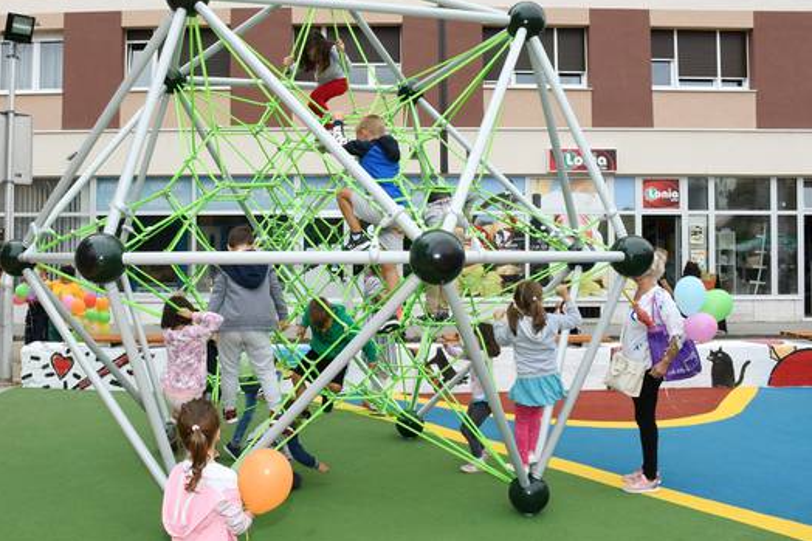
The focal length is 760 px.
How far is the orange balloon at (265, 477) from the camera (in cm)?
313.9
